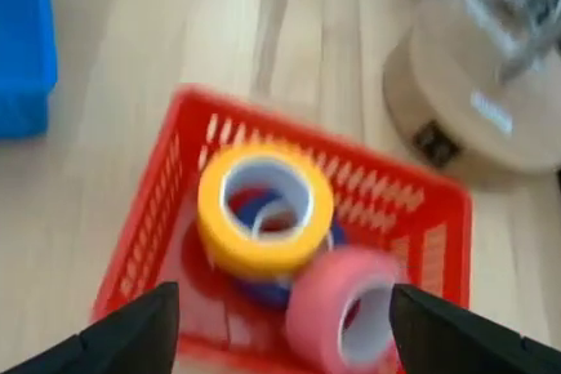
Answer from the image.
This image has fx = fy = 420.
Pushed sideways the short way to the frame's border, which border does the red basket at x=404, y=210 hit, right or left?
Right.
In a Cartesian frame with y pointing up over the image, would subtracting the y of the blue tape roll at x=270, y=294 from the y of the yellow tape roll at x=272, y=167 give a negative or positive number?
Positive.
